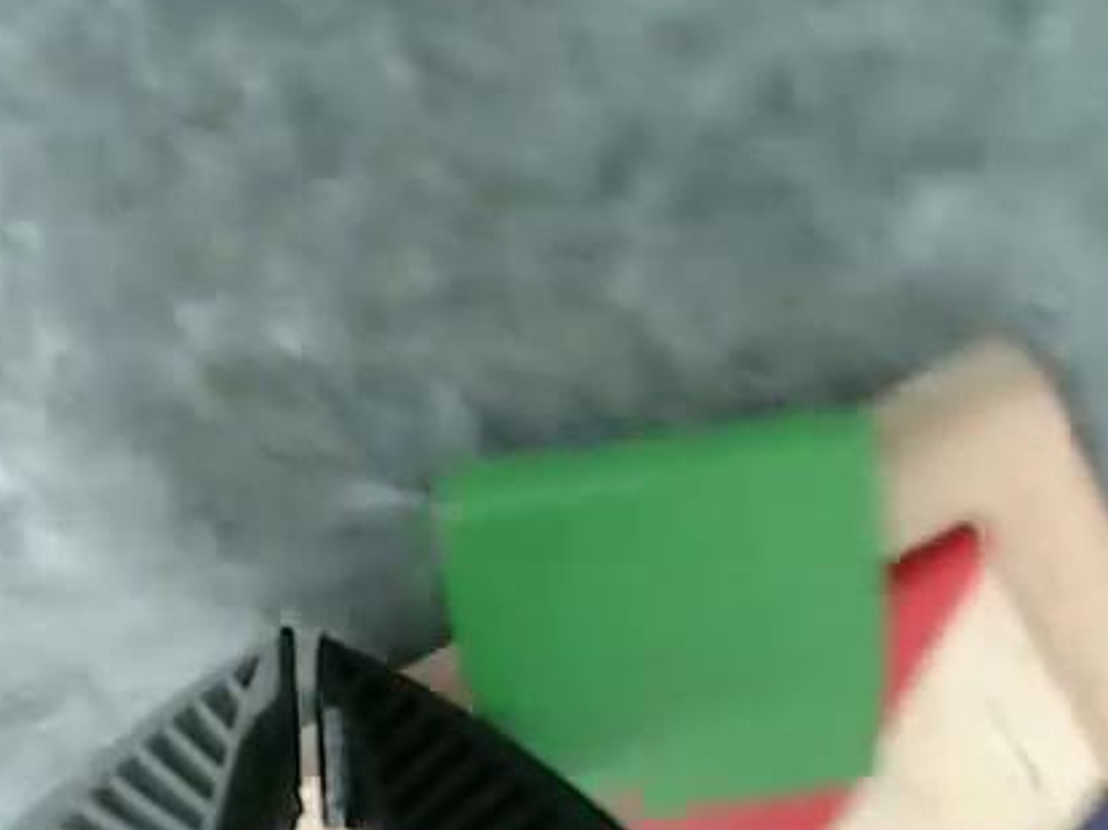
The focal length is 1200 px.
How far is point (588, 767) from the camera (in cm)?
12.1
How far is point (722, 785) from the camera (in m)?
0.123
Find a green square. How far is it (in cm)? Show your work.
Position in the image: (671, 599)
Edges: (462, 652), (882, 592)
Span in the image = √((882 - 462)² + (652 - 592)²) = 424 px
Real span ≈ 3.9 cm
Distance = focal length · real span / span in the image = 1200 · 3.9 / 424 = 11.0 cm
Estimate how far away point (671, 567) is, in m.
0.108
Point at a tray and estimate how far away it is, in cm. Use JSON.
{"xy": [1077, 476], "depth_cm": 11.1}
